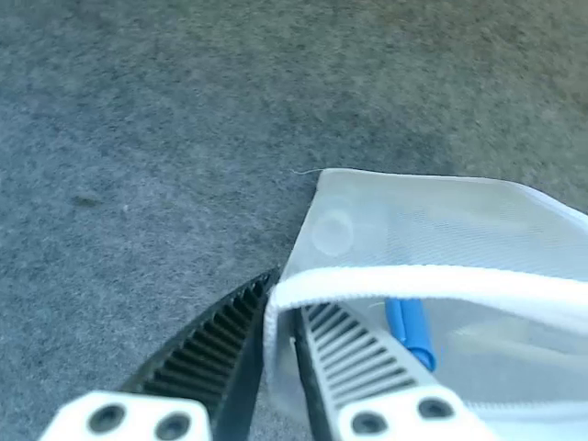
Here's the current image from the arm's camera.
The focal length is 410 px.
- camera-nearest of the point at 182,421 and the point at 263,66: the point at 182,421
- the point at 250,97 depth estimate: 31.3cm
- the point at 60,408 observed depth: 26.1cm
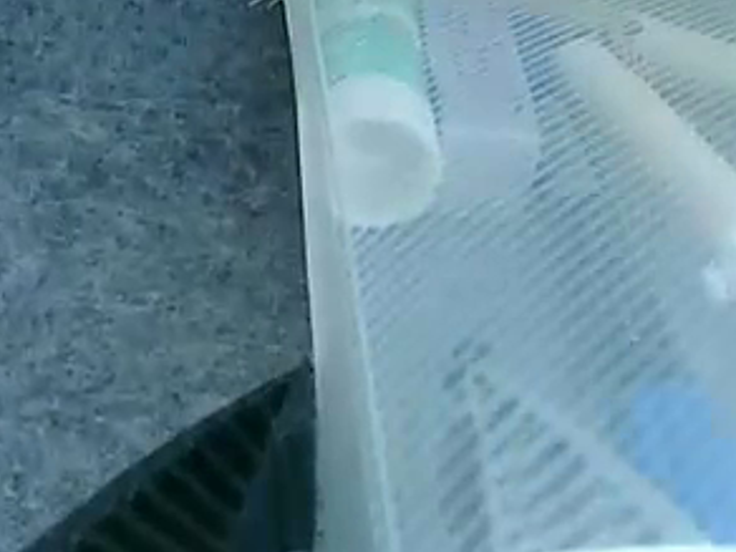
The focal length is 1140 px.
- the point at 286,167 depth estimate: 25.2cm
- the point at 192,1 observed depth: 25.5cm
